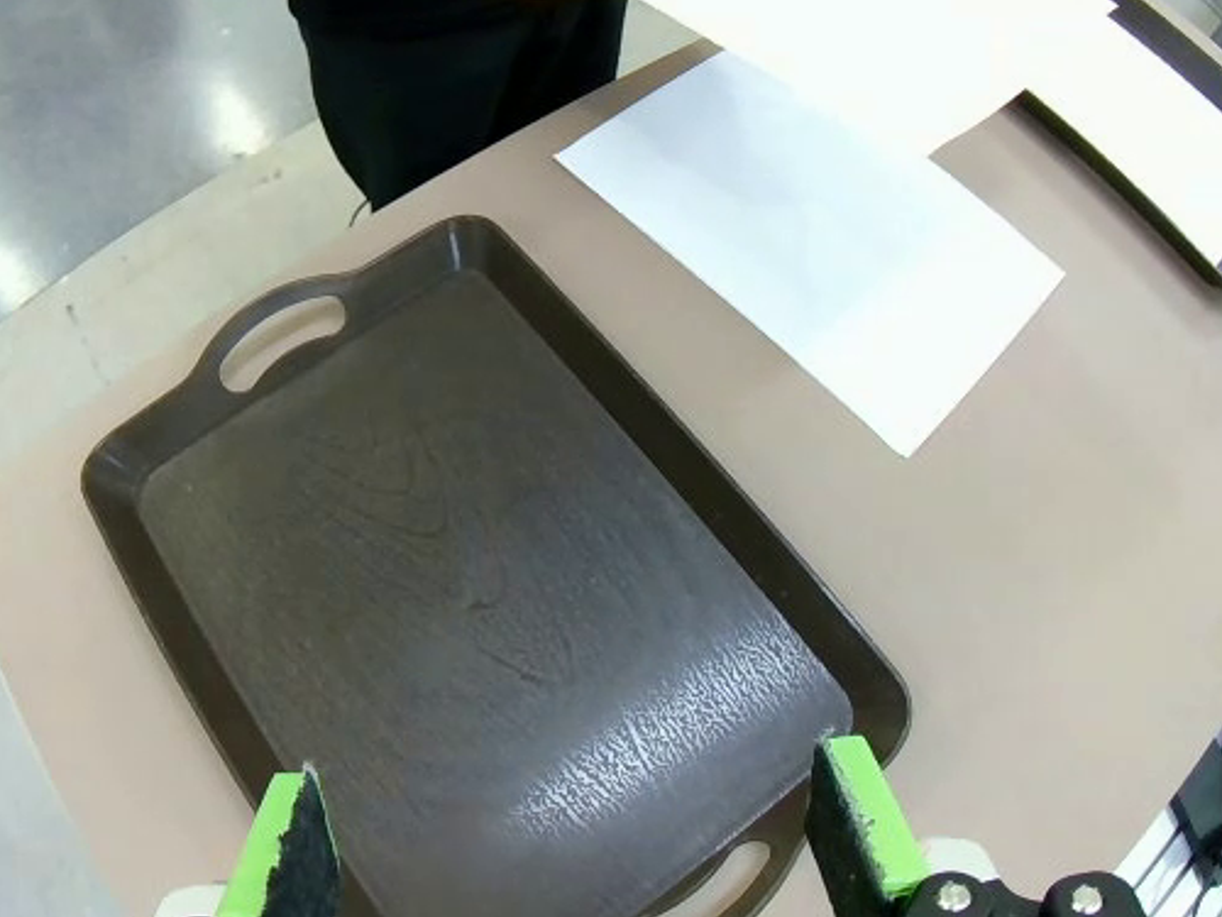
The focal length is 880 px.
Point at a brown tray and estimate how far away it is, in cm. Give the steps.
Position in the image: (441, 566)
Endpoints: (313, 761), (700, 451)
Span in pixels = √((700 − 313)² + (761 − 451)²) = 496 px
Physical span ≈ 25.6 cm
Distance = focal length × physical span ÷ span in pixels = 880 × 25.6 ÷ 496 = 45.4 cm
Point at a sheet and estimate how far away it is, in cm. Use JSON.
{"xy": [1120, 96], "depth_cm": 58.0}
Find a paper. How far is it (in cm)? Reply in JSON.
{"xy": [854, 253], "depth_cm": 52.9}
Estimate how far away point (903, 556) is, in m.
0.453
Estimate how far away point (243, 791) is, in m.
0.399
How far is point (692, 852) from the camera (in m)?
0.399
